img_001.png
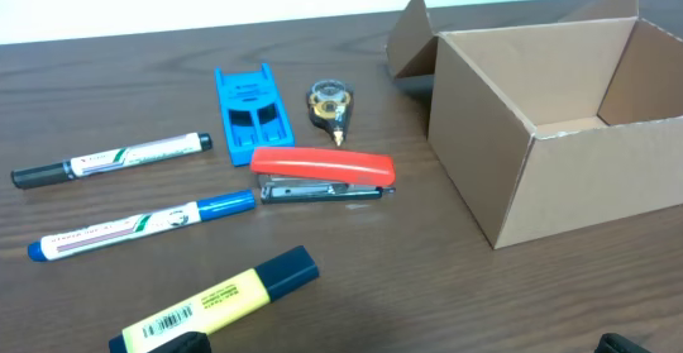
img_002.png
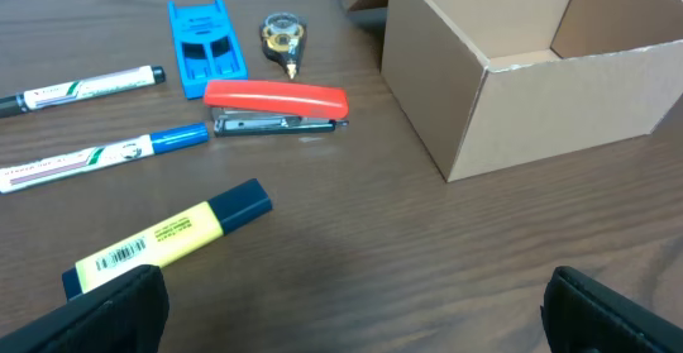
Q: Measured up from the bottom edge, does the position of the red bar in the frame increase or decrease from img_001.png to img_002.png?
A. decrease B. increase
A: B.
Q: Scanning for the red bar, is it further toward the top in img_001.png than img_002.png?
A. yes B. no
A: B.
